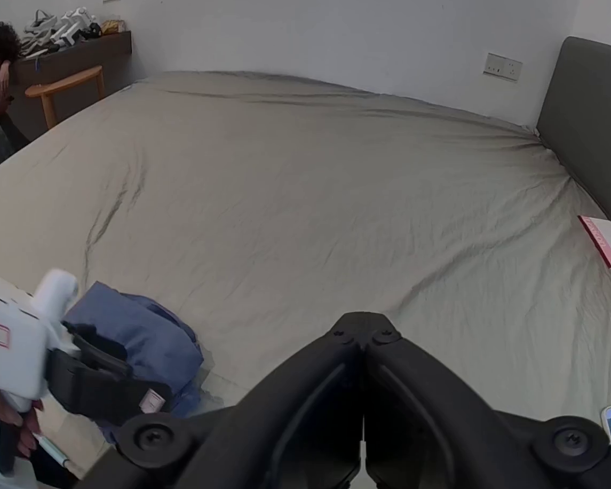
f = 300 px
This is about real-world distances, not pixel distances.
**need distance the point at 338,143 to the point at 380,241**
Straight-line distance, the point at 338,143 to the point at 380,241: 40.2 centimeters.

**need distance the point at 201,327 to the point at 358,65**
Straight-line distance, the point at 201,327 to the point at 358,65: 123.5 centimeters.

**need distance the point at 221,250 to the point at 314,12**
Straight-line distance, the point at 221,250 to the point at 314,12: 114.2 centimeters.

**What is the depth value of the point at 380,241?**
The point at 380,241 has a depth from the camera of 55.5 centimeters.

**How far back from the lens is the point at 358,65?**
The point at 358,65 sits 117.0 centimeters from the camera.

**Can you tell if the point at 201,327 is more than 60 centimeters away from the camera? Return a boolean.**
False

